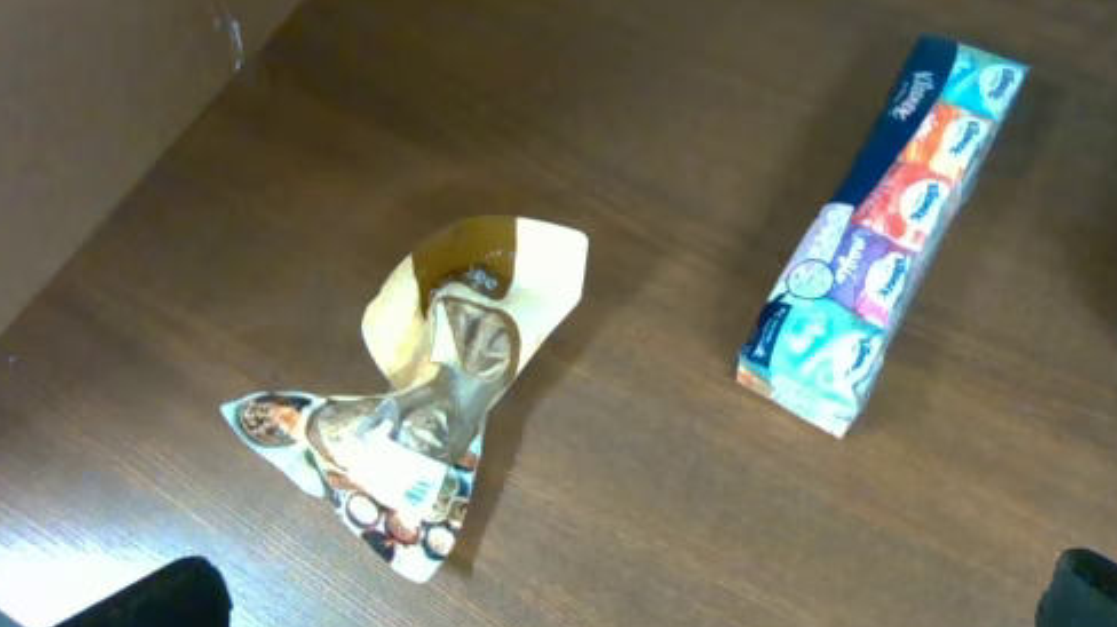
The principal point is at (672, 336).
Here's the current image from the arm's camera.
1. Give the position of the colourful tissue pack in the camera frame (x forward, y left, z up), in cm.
(39.9, -7.6, -0.9)
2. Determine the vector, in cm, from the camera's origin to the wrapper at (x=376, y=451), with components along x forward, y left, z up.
(40.7, 16.2, -6.3)
